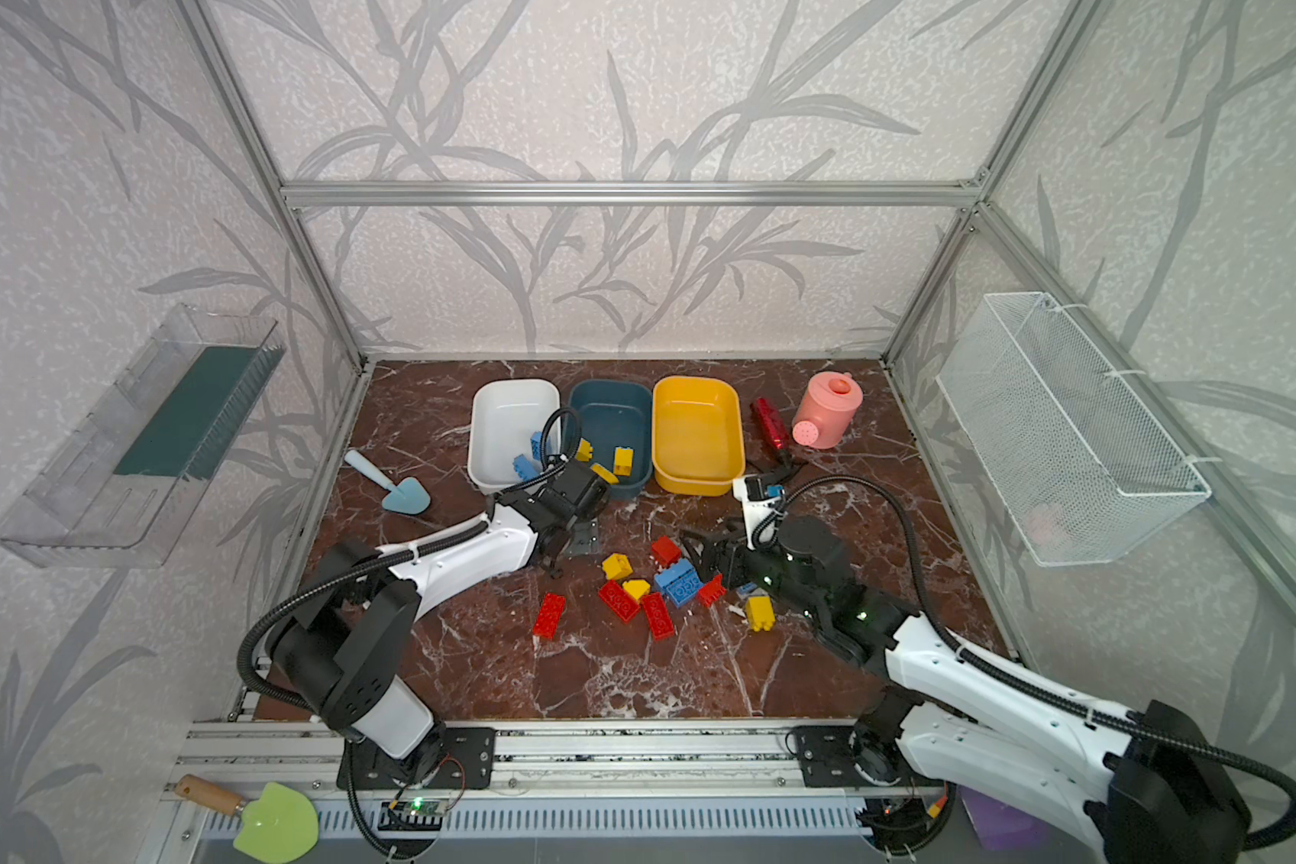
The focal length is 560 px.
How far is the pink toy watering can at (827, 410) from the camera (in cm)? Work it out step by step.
Opposite edges: (801, 402), (853, 417)
True span ≈ 9.9 cm
Span in the image = √((853 − 801)² + (417 − 402)²) = 54 px
Distance = focal length × true span ÷ span in the image = 560 × 9.9 ÷ 54 = 102.7 cm
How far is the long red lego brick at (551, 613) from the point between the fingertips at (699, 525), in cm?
26.9
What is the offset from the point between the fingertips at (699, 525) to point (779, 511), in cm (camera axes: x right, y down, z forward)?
7.8, -4.1, -11.4
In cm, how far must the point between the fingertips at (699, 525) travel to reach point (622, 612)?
18.8
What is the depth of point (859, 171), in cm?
95.7
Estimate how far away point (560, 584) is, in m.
0.91
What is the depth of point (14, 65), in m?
0.55
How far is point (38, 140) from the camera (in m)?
0.57
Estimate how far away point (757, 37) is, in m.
0.81
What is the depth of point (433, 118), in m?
0.89
